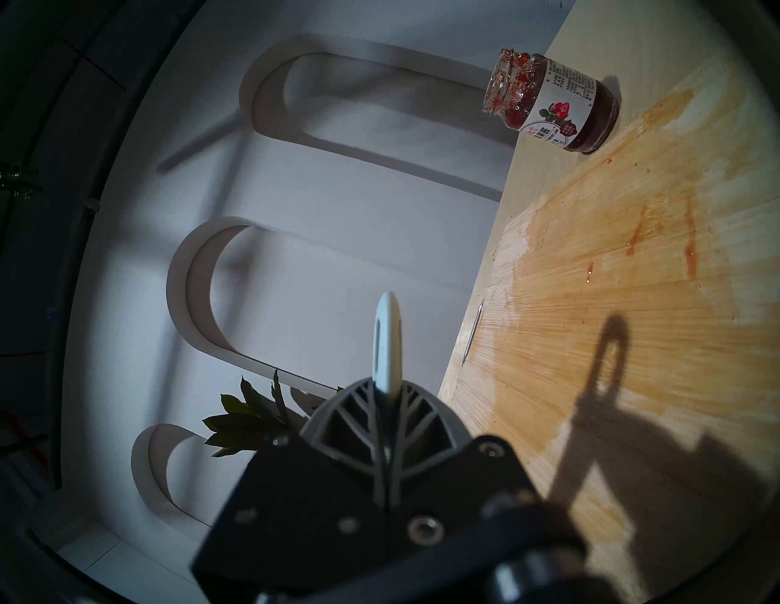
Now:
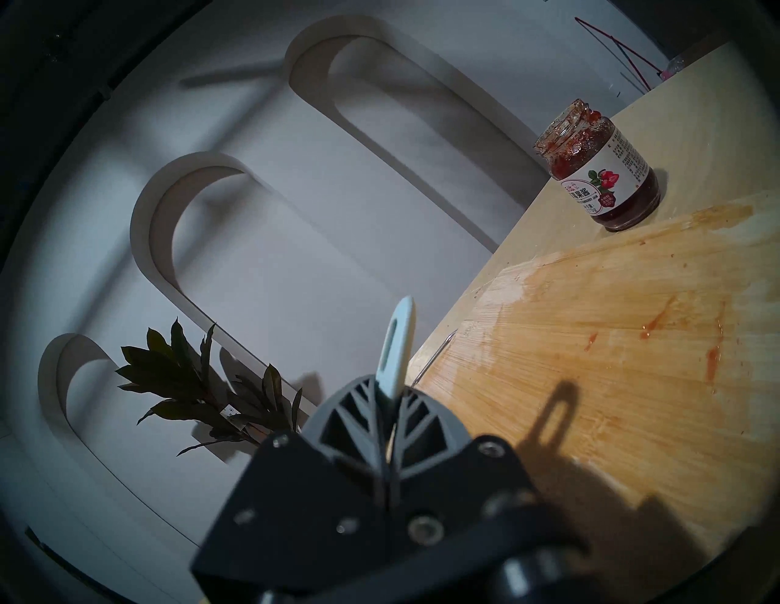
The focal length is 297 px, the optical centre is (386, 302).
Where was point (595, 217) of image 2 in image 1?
[566, 148]
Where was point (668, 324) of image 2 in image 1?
[647, 234]
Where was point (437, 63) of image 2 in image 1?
[379, 50]
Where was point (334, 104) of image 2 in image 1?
[301, 129]
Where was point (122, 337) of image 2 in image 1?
[200, 411]
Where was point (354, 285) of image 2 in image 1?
[387, 286]
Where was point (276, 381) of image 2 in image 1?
hidden
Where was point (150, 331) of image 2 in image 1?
[223, 397]
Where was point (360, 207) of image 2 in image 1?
[363, 213]
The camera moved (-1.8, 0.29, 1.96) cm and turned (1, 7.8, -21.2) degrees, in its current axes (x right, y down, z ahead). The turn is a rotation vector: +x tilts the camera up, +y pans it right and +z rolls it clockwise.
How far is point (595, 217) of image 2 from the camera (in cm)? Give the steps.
Same point in image 1: (566, 148)
Lens distortion: too large to triangulate
Depth ≈ 21.0 cm
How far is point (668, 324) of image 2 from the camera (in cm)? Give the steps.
Same point in image 1: (647, 234)
Lens distortion: too large to triangulate
Depth ≈ 10.1 cm
